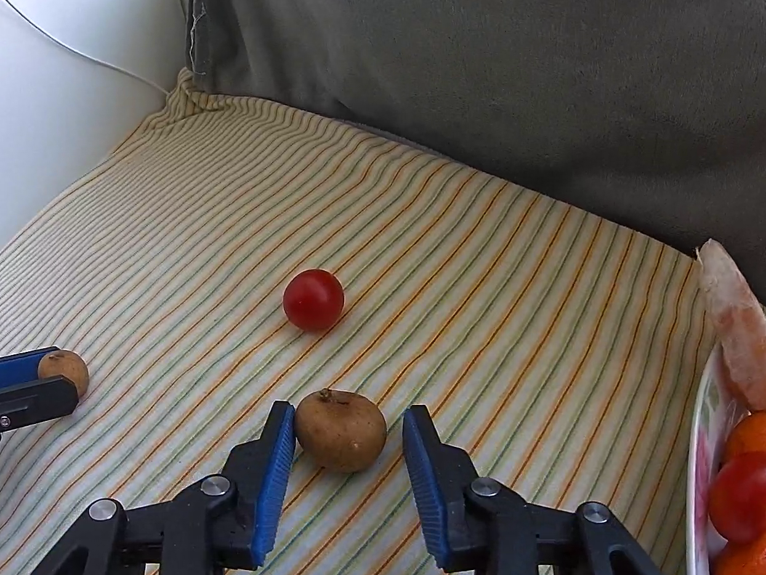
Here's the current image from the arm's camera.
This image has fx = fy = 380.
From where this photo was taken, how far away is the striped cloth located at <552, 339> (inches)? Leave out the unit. 5.5
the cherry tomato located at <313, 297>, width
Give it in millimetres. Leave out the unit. 24
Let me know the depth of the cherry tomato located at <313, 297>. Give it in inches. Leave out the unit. 5.8
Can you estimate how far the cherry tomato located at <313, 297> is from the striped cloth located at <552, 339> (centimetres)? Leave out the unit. 9.9
